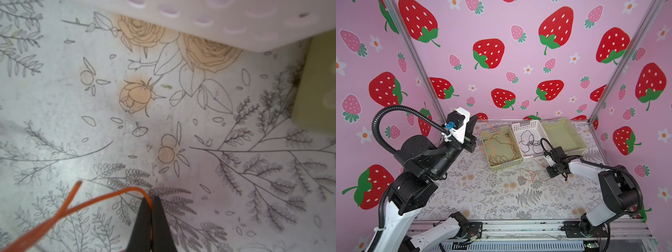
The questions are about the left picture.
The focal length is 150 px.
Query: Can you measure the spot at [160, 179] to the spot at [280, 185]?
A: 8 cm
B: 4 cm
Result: A
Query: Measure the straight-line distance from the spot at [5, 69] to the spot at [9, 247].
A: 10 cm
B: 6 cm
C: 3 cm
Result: A
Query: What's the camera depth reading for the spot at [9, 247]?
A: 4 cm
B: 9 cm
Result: B
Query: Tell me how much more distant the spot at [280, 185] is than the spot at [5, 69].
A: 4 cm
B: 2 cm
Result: A
